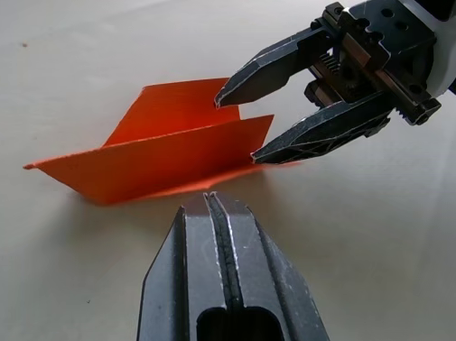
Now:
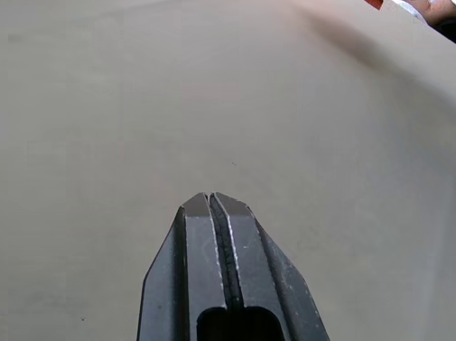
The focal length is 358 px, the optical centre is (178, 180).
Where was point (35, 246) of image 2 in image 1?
[44, 238]
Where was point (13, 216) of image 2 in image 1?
[23, 212]
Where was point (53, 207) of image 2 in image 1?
[59, 203]
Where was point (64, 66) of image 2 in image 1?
[66, 71]
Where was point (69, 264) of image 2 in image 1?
[74, 253]
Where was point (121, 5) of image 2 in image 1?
[118, 9]
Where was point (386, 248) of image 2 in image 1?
[370, 234]
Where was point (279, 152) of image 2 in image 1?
hidden
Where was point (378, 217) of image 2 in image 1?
[364, 206]
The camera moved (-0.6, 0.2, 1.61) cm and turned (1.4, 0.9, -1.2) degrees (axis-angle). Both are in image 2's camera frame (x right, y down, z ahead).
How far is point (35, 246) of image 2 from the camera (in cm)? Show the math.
Same point in image 1: (44, 238)
Lens distortion: small
Without the rotation = (44, 238) rotated by (-1.4, -0.9, 1.2) degrees = (36, 244)
Parallax in y = 244 - 246 = -2 px, too small to triangulate
Estimated depth ≈ 14.2 cm
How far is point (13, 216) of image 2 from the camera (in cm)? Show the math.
Same point in image 1: (23, 212)
Lens distortion: small
Without the rotation = (23, 212) rotated by (-1.4, -0.9, 1.2) degrees = (15, 218)
Parallax in x = 15 - 13 = 2 px, too small to triangulate
Estimated depth ≈ 14.6 cm
